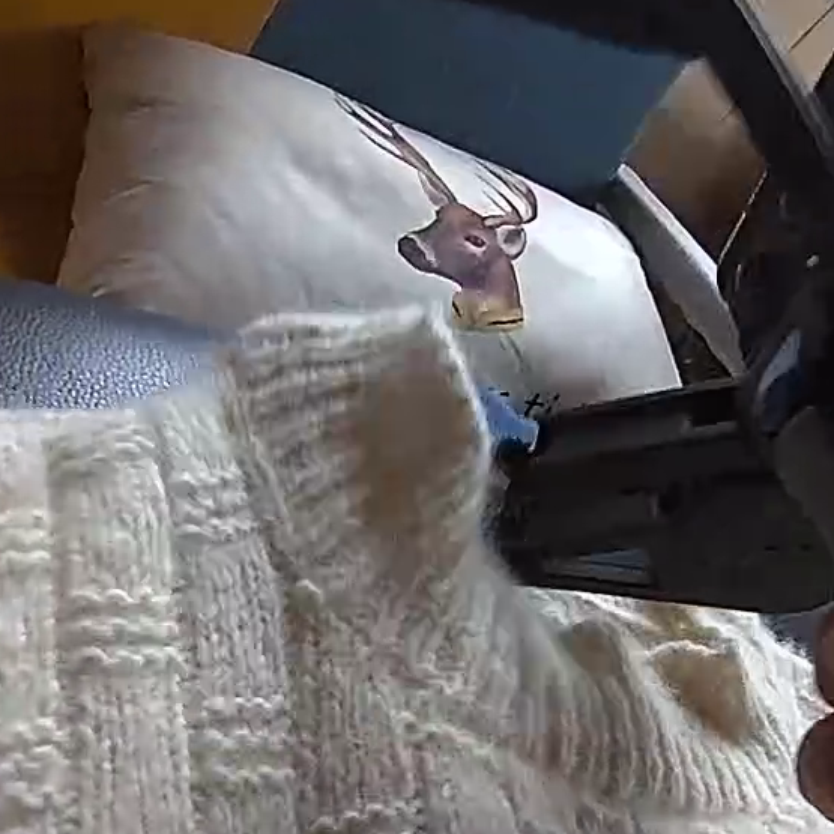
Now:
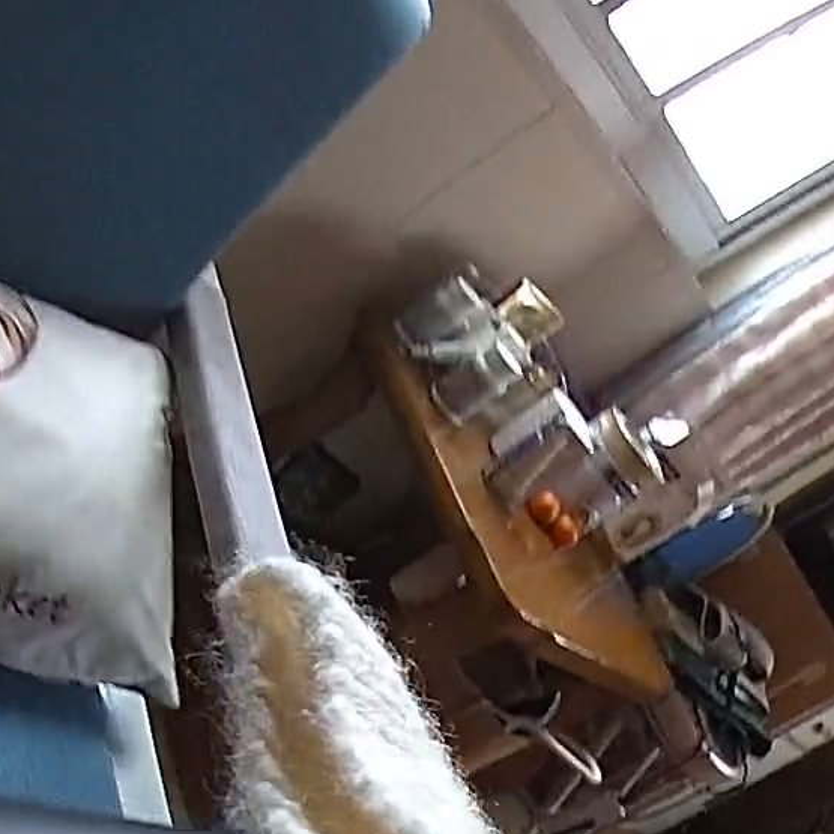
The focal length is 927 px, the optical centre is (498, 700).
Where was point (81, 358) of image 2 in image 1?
[571, 214]
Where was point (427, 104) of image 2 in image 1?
hidden
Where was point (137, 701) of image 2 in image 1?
hidden
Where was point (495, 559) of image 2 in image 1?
out of view
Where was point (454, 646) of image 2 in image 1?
out of view
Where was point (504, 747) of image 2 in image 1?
out of view
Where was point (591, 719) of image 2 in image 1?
out of view
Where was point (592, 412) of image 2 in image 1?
out of view
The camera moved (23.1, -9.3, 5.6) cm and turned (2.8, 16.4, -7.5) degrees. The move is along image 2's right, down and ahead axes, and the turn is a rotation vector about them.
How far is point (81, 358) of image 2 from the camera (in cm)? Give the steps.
In image 1: (571, 214)
Lens distortion: too large to triangulate
Estimated depth ~ 61.8 cm
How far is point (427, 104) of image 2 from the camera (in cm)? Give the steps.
In image 1: hidden, so can't triangulate
Estimated depth ~ 91.9 cm
